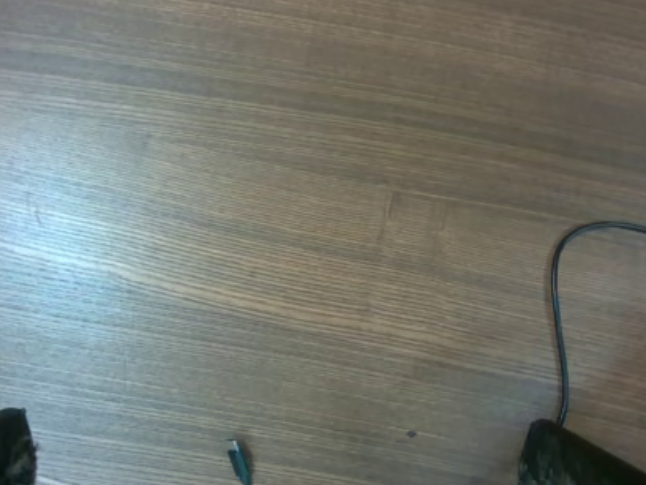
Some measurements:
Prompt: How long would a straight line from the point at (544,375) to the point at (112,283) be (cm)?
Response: approx 28.1 centimetres

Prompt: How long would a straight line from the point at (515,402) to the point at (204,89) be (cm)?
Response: approx 28.8 centimetres

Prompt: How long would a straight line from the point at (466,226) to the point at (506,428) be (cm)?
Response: approx 13.1 centimetres

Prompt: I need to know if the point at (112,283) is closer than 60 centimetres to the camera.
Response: yes

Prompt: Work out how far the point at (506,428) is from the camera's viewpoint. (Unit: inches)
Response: 12.8 inches, roughly.

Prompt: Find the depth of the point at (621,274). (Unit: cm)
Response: Around 35.4 centimetres.

